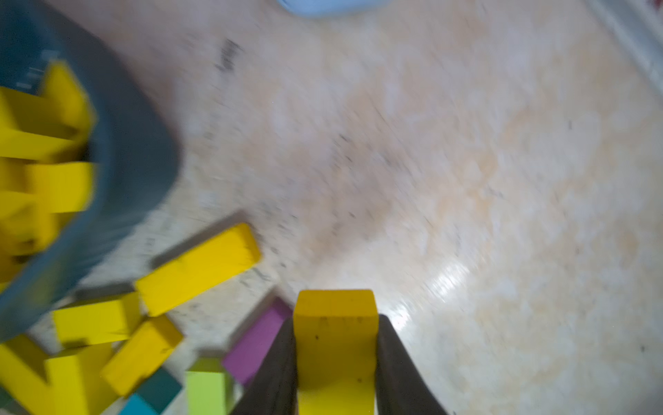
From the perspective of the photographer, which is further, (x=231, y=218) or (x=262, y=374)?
(x=231, y=218)

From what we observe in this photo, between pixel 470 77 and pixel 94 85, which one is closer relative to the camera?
pixel 94 85

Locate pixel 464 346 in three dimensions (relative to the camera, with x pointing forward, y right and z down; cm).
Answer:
(16.8, 9.5, 9.5)

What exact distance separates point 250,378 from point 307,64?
0.708 ft

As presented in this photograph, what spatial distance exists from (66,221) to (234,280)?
0.12 meters

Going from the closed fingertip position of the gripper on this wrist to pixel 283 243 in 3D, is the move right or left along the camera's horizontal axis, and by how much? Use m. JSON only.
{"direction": "left", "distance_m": 0.038}

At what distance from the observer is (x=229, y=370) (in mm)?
169

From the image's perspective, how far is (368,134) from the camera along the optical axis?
6.56 inches

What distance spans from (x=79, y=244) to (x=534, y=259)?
28.7 centimetres

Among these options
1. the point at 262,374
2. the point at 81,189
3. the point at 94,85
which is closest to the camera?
the point at 262,374

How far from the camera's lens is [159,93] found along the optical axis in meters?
0.18

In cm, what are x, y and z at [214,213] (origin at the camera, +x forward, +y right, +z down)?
(18.0, -9.2, 0.7)

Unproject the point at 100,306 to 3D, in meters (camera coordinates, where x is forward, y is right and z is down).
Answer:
(0.176, -0.178, 0.073)

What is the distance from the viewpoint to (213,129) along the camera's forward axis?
176 millimetres

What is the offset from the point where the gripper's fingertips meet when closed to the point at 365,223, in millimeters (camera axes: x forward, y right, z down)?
(75, 23, -37)

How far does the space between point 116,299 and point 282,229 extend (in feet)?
0.45

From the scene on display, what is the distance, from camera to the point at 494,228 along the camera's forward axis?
0.532ft

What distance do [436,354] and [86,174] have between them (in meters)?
0.27

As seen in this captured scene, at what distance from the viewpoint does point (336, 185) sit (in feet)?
0.56

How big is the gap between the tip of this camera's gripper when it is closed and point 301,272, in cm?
8.4

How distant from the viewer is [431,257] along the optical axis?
0.547 ft

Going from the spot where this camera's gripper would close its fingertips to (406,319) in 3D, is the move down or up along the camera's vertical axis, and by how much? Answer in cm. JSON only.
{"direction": "down", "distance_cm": 2.8}

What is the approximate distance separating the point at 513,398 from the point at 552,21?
0.800 feet

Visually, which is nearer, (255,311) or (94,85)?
(94,85)

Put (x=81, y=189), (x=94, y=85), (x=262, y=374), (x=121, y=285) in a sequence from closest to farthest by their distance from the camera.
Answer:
(x=262, y=374), (x=94, y=85), (x=81, y=189), (x=121, y=285)

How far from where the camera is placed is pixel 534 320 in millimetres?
163

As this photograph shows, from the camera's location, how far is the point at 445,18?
15.8 cm
